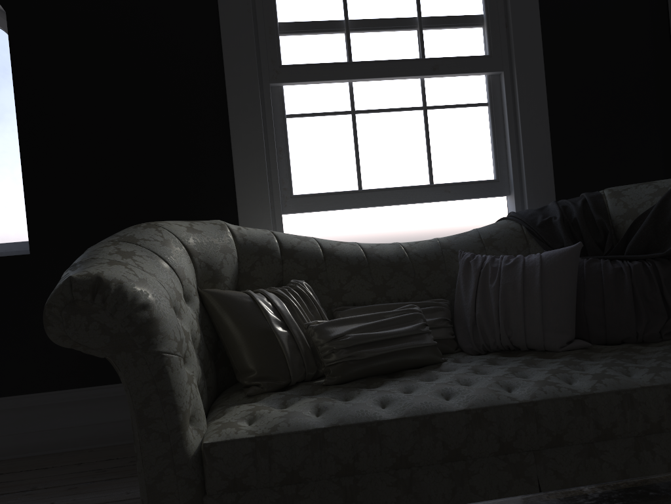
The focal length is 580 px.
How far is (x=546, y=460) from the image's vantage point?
1792mm

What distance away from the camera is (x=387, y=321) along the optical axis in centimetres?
228

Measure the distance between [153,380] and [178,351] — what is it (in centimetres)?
13

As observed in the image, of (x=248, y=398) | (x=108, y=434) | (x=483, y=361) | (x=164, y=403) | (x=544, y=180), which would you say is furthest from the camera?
(x=544, y=180)

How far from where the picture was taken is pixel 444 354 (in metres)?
2.51

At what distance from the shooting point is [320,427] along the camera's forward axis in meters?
1.72

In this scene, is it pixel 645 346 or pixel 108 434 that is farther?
pixel 108 434

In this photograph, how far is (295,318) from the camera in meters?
2.31

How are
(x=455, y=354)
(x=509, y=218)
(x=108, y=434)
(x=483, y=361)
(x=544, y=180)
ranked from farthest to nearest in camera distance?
(x=544, y=180)
(x=108, y=434)
(x=509, y=218)
(x=455, y=354)
(x=483, y=361)

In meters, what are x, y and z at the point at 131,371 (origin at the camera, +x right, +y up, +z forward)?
(-0.57, -0.30, 1.62)

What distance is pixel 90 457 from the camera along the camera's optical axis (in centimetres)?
300

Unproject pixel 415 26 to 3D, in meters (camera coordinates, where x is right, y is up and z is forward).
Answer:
(0.46, 1.36, 3.35)

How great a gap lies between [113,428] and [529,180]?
2.73m

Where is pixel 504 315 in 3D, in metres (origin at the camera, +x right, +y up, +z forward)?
(0.70, -0.22, 2.41)

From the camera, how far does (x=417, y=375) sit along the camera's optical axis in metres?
2.16

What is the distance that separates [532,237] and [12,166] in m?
2.98

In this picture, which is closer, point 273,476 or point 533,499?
point 533,499

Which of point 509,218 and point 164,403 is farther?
point 509,218

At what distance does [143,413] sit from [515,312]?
1.51m

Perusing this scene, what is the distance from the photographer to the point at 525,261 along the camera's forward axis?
8.20 ft

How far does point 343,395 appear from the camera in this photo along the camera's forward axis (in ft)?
6.54

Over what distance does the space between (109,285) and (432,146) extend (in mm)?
2290

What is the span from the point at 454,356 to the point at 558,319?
445 mm
